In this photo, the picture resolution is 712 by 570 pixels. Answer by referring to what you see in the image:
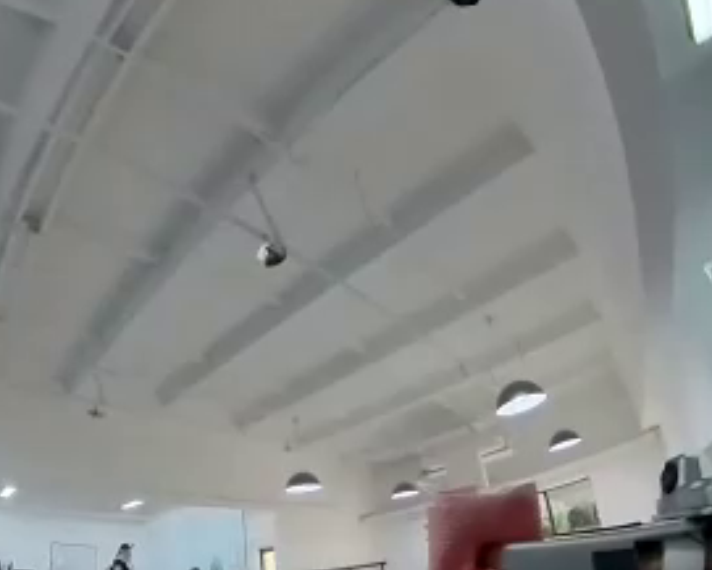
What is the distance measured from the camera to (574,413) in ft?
21.474

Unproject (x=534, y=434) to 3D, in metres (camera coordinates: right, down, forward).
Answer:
(3.196, 2.423, 6.551)

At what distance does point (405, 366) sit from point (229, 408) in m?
2.923

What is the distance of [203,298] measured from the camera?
13.380 ft

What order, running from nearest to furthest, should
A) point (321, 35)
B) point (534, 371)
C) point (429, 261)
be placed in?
1. point (321, 35)
2. point (429, 261)
3. point (534, 371)

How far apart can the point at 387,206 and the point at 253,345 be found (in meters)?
2.256

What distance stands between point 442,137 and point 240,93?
169.0 cm

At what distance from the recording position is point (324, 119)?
2.823 meters

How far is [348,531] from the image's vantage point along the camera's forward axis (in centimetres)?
561.2

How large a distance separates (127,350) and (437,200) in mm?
3896

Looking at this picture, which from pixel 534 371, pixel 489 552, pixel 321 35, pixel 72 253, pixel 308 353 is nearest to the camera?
pixel 489 552

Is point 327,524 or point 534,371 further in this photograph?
point 534,371

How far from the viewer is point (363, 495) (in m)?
6.233

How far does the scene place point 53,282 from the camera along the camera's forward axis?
3123mm

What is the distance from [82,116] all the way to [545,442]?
7522mm

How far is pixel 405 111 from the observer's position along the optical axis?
3.191m

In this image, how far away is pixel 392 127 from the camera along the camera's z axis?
3270mm

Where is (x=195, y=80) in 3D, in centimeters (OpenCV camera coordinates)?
(-96.1, -138.7, 242.5)

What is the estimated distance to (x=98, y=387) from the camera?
4329 mm

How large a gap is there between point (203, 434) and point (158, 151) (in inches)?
188.46

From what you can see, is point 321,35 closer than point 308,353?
Yes

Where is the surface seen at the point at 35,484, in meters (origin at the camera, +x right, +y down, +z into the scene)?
(-4.025, 2.400, 3.514)

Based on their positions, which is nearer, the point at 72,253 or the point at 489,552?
the point at 489,552
